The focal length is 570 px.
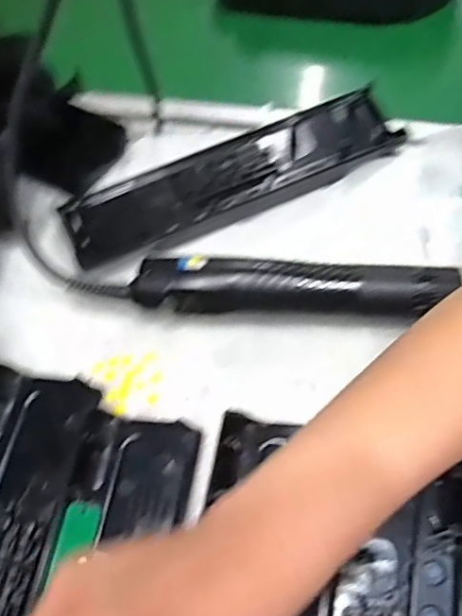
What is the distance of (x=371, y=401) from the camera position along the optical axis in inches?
9.33

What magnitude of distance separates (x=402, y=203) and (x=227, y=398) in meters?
0.181

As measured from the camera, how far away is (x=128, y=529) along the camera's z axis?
310 mm

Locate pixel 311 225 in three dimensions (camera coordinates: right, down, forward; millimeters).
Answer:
(54, -55, 390)

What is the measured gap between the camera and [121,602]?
0.646ft

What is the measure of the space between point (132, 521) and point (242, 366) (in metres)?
0.110

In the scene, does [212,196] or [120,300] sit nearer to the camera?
[120,300]

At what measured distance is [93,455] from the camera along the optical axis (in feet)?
1.081

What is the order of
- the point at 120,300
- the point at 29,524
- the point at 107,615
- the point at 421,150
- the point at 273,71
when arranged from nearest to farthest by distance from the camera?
the point at 107,615
the point at 29,524
the point at 120,300
the point at 421,150
the point at 273,71

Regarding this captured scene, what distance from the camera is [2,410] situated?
1.143ft

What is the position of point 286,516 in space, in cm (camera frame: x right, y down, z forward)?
(2.2, 8.1, 21.5)

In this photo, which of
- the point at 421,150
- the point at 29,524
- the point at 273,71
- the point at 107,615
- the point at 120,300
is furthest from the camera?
the point at 273,71

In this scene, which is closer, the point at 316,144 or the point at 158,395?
the point at 158,395

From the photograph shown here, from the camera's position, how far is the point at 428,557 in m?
0.289

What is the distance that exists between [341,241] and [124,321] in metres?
0.150

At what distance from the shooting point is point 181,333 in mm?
355

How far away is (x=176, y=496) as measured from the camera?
1.056ft

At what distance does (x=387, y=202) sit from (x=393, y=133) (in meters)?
0.057

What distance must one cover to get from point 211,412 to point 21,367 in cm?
12.2

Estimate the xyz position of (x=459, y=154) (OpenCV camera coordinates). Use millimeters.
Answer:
(163, -109, 415)

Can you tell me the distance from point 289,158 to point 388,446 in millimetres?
263

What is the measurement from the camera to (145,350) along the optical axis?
0.360 m

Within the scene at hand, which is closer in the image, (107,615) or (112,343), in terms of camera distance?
(107,615)
